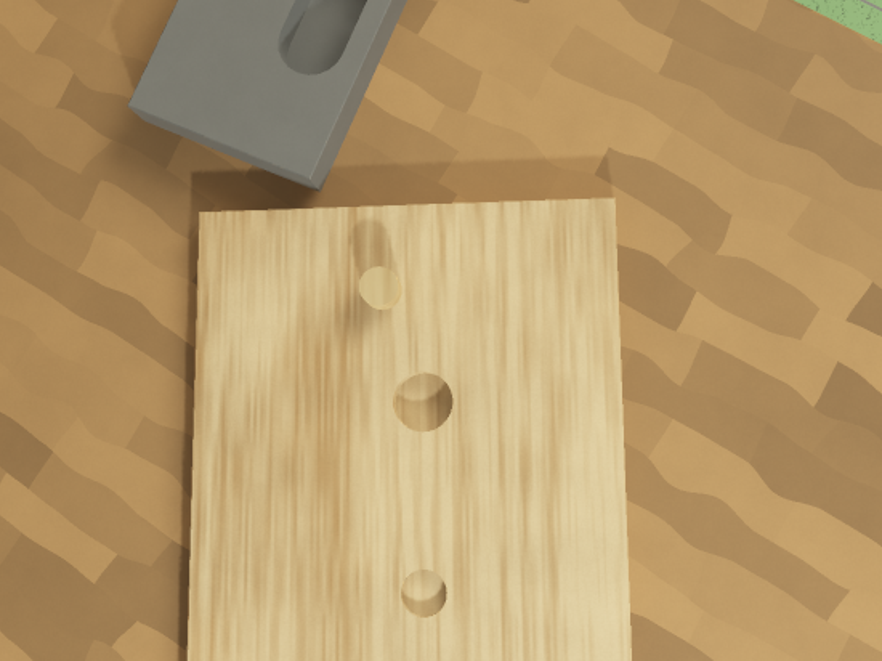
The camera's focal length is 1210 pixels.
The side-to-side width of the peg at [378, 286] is 15 millimeters.
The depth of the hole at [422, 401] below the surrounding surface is 7 millimeters.
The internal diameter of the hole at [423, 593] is 17 millimeters.
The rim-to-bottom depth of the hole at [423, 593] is 4 millimeters.
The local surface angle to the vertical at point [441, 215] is 90 degrees.
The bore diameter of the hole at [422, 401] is 23 millimeters.
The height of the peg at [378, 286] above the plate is 11 millimeters.
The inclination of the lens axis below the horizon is 80 degrees.
